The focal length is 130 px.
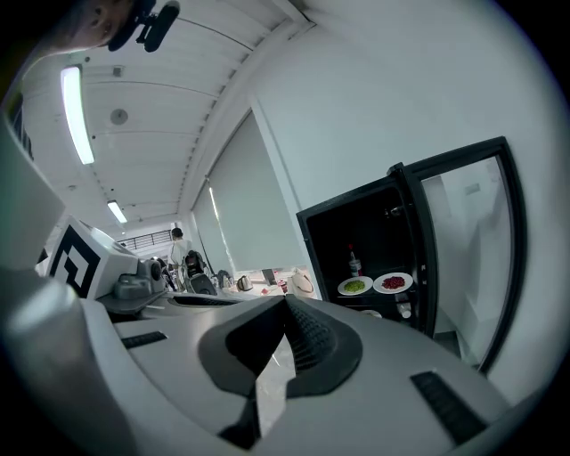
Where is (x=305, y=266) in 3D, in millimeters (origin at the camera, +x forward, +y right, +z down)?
(1230, 176, 357)

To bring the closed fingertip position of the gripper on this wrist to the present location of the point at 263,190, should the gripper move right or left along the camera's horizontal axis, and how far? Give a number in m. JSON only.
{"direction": "left", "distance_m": 0.239}

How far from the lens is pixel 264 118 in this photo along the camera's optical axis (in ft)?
3.227

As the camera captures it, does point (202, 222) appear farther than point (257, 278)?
Yes

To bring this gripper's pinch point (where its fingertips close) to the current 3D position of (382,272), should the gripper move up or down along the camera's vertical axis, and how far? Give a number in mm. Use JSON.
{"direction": "down", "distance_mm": 170}

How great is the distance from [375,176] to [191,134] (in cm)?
261.9

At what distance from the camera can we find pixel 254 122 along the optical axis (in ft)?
4.273

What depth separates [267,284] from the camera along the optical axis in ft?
5.745

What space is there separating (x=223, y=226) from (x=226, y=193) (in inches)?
23.95

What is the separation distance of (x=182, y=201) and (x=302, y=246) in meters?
4.191

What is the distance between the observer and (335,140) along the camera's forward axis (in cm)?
68.2

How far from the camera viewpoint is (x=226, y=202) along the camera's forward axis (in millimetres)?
1984

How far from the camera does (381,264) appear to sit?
597 millimetres

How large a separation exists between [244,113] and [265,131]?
2.616ft

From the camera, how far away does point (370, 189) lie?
342 mm

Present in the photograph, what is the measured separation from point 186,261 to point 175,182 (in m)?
2.157

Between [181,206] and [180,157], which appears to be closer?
[180,157]

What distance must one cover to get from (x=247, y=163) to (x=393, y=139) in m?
1.455

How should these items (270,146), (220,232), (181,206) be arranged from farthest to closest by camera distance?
1. (181,206)
2. (220,232)
3. (270,146)

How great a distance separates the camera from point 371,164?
0.591 meters

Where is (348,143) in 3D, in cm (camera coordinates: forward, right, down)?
(64.1, 34.9, -47.6)

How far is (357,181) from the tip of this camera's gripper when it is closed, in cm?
74.9

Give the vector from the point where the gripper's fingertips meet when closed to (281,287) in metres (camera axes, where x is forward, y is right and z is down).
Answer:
(1.282, -0.041, 0.580)

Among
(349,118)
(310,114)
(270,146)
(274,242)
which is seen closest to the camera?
(349,118)

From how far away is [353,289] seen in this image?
1.606ft

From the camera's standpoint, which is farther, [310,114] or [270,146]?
[270,146]

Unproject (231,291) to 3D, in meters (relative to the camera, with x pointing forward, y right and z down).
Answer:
(2.046, -0.925, 1.055)
